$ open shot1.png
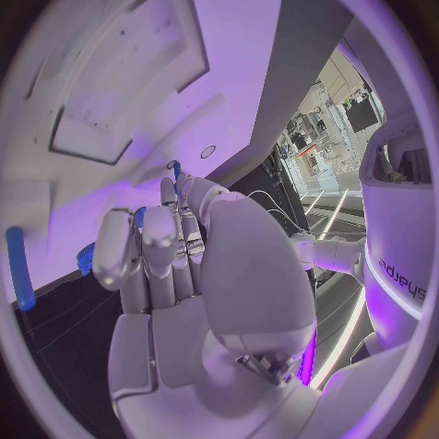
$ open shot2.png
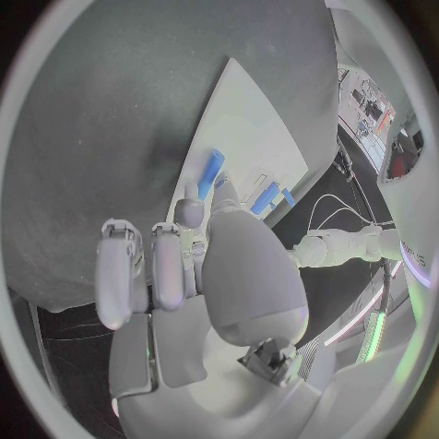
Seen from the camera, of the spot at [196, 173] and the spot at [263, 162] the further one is the spot at [263, 162].
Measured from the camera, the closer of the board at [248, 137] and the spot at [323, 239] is the board at [248, 137].
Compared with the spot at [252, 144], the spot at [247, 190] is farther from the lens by 59 mm.
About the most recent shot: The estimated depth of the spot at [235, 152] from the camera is 136 mm.
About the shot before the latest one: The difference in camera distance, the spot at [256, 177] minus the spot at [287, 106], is 494 mm.
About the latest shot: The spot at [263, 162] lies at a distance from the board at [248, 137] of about 60 mm.
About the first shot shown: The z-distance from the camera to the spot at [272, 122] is 212 mm.
